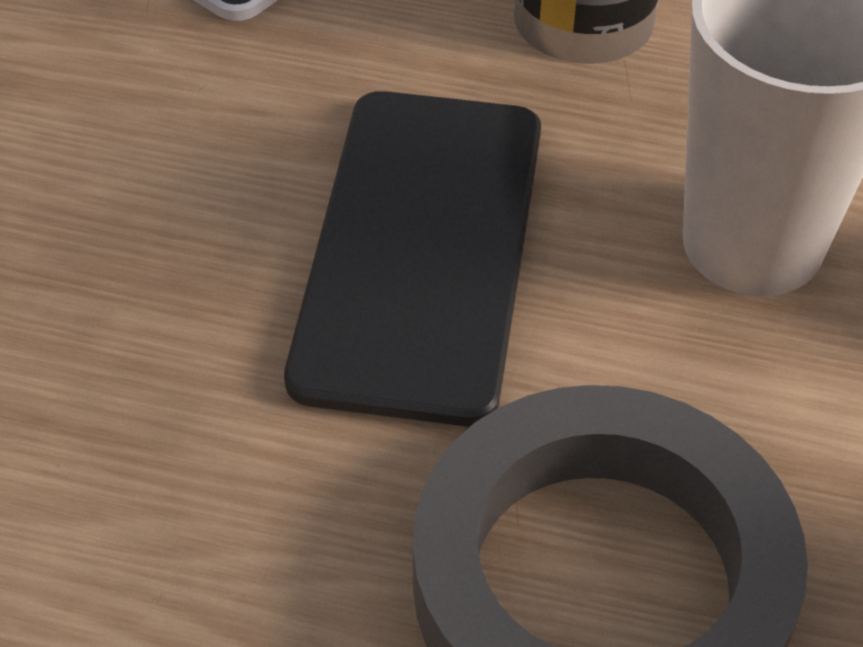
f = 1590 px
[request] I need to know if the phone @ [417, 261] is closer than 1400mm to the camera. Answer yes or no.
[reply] Yes
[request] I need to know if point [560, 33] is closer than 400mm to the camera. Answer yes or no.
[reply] No
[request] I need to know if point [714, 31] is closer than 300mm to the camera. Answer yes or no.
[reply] No
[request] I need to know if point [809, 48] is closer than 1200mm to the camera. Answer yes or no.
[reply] Yes
